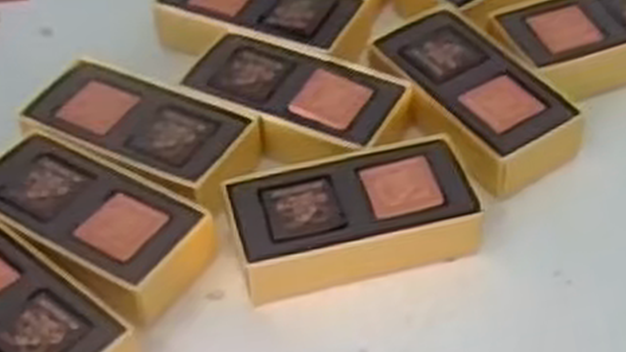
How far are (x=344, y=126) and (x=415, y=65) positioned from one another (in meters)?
0.061

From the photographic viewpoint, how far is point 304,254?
49.4 centimetres

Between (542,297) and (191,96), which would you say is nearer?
(542,297)

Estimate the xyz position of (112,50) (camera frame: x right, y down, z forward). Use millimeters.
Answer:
(-121, -75, 655)

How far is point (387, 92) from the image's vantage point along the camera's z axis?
1.825 feet

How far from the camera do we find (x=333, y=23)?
0.598 metres

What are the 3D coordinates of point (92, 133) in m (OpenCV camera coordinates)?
(-0.112, -0.021, 0.552)

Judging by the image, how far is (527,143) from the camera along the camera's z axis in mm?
533

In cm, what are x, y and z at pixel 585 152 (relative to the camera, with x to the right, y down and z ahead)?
(14.0, -1.2, 55.1)

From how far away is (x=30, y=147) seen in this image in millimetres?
545

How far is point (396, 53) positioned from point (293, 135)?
0.081 m

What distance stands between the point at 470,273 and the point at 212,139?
0.473 feet

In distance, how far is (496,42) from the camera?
58.6cm

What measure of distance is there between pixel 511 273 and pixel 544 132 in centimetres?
7.7

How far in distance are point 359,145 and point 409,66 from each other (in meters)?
0.064

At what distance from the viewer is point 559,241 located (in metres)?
0.521

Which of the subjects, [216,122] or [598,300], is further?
[216,122]

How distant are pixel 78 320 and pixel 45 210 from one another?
6.9 centimetres

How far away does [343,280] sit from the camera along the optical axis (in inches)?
19.65

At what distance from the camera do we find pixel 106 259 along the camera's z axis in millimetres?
491

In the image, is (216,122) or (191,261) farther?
(216,122)
